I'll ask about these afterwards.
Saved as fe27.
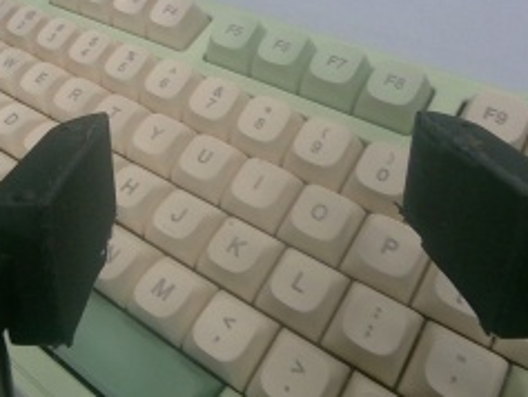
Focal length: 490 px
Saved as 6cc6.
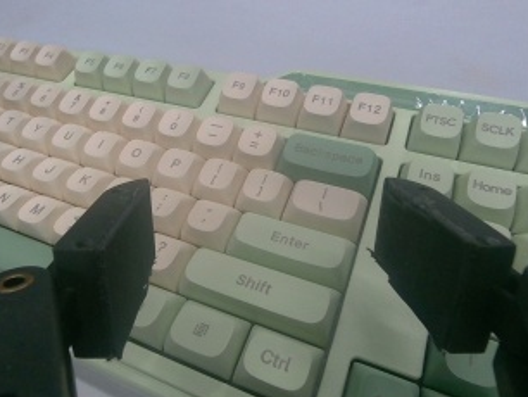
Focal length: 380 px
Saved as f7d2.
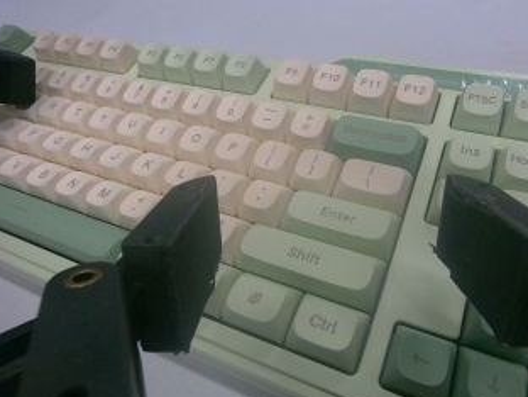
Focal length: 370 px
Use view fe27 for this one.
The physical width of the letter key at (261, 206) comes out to 2 cm.
